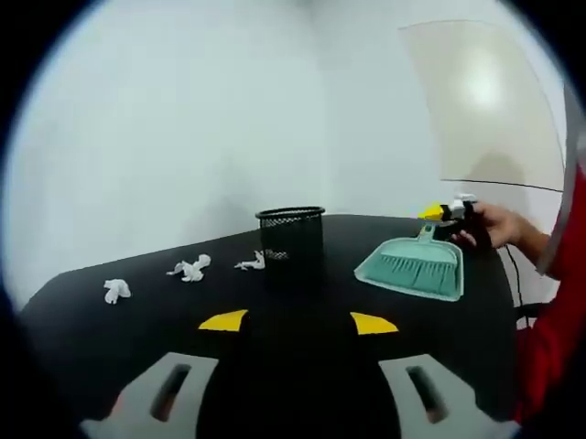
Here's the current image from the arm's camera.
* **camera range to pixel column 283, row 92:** 66.9 centimetres
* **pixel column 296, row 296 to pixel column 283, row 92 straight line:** 78.6 centimetres
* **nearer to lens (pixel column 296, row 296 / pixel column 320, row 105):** pixel column 296, row 296
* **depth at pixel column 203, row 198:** 53.6 centimetres
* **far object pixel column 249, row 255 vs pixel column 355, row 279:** pixel column 249, row 255
